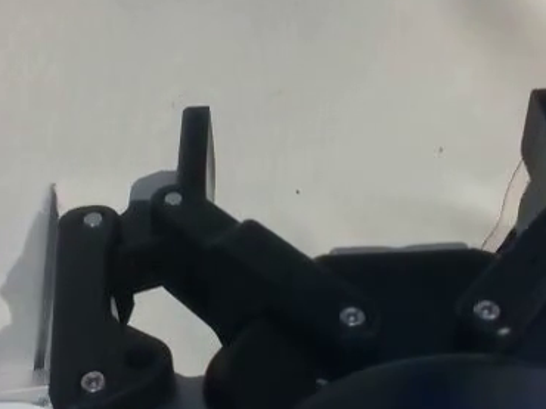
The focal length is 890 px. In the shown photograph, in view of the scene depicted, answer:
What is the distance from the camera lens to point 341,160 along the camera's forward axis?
0.712m

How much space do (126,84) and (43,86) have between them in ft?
0.177

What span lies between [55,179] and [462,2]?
1.026ft

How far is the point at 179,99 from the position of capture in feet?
2.043

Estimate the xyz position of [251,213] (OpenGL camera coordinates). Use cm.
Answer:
(-1.7, -0.7, -71.5)

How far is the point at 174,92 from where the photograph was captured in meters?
0.617

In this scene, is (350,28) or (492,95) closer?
(350,28)

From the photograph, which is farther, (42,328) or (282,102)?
(42,328)

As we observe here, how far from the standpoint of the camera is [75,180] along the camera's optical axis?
2.090ft

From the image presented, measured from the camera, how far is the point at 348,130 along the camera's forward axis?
69.4 centimetres

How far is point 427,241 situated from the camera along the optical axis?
80.5 cm

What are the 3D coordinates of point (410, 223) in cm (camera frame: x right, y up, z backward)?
(12.1, -1.7, -78.8)

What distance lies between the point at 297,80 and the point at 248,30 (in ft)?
0.193

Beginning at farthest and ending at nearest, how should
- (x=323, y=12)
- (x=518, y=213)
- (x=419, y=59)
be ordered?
(x=518, y=213) > (x=419, y=59) > (x=323, y=12)

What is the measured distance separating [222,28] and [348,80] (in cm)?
11.3

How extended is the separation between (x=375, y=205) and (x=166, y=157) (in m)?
0.199

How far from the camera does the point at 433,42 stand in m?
0.665

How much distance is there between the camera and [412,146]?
2.390ft

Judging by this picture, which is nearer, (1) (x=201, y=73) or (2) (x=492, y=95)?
(1) (x=201, y=73)

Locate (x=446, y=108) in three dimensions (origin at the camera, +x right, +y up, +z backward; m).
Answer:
(0.136, 0.075, -0.713)

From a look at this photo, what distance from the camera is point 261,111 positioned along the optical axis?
65.4cm

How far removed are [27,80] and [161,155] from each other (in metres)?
0.114

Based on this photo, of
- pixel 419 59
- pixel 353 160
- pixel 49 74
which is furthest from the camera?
pixel 353 160
